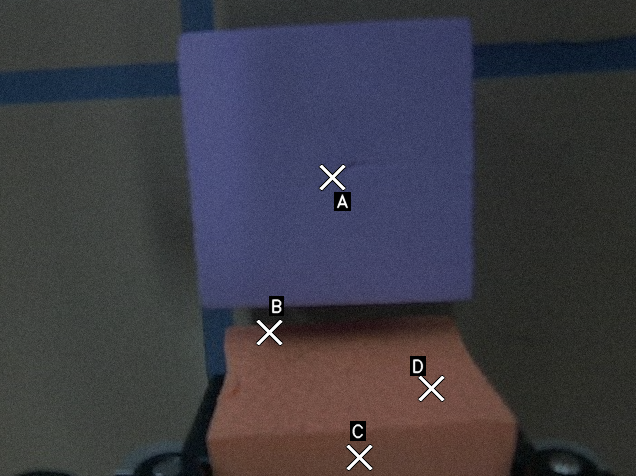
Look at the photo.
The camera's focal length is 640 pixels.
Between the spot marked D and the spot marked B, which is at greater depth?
spot marked B
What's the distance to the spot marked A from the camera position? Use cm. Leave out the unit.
13.6
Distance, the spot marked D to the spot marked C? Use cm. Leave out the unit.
2.1
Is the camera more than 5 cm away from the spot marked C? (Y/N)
Y
